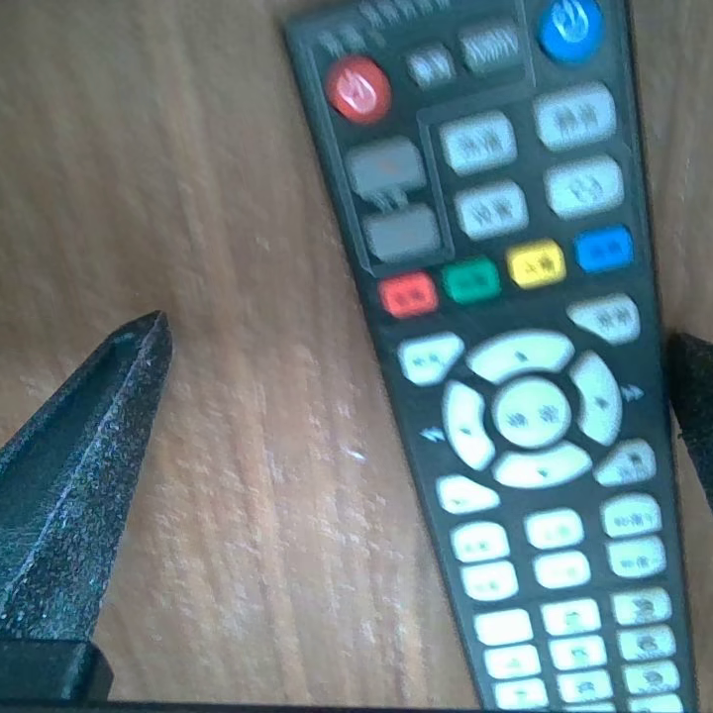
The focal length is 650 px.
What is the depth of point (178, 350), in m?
0.138
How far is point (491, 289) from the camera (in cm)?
11.9
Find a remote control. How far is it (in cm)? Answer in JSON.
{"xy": [471, 92], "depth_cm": 10.5}
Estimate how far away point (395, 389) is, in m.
0.131
